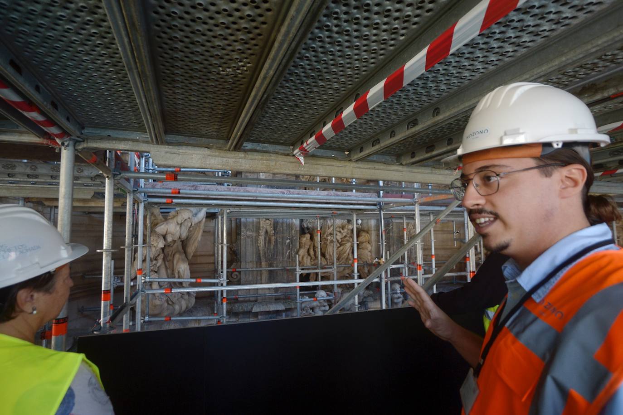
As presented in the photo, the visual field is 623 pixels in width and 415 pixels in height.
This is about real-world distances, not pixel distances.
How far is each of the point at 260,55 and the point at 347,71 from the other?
0.39m

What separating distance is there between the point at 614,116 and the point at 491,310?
1394mm

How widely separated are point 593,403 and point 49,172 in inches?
181

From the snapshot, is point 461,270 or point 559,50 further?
point 461,270

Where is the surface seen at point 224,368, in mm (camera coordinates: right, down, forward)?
(-485, 900, 1578)

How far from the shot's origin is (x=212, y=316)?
5.68 meters

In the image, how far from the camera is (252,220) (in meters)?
8.20

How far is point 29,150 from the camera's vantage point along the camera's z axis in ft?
9.38

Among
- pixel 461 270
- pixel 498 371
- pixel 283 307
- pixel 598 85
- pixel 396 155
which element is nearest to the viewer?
pixel 498 371

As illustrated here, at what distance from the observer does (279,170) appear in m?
2.44

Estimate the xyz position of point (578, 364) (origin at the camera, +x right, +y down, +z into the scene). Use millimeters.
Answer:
(520, 306, 550)

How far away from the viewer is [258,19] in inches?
37.7

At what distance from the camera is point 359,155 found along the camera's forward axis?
2414 millimetres

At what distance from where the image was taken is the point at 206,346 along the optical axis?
156cm

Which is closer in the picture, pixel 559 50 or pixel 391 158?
pixel 559 50

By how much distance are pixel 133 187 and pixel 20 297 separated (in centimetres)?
329

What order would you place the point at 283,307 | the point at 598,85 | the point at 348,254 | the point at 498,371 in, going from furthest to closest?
the point at 348,254 > the point at 283,307 > the point at 598,85 > the point at 498,371

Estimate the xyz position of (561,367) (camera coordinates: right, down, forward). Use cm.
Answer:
(50, 32, 57)

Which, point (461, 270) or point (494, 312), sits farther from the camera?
point (461, 270)

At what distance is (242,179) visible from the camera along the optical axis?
9.32 ft

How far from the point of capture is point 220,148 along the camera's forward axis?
2230mm

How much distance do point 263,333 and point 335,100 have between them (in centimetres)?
137

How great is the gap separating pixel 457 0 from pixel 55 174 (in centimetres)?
432
